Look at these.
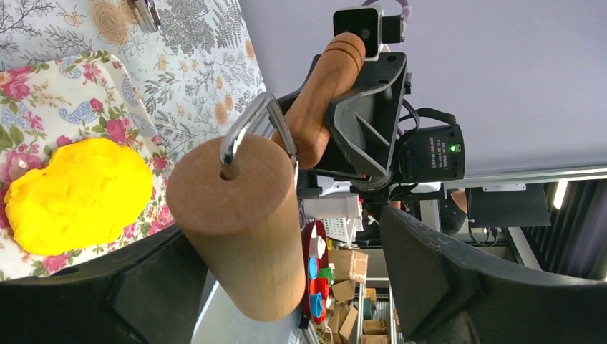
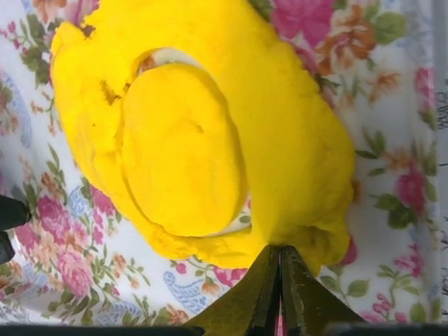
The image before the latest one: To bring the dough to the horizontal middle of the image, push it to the right.
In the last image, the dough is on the right.
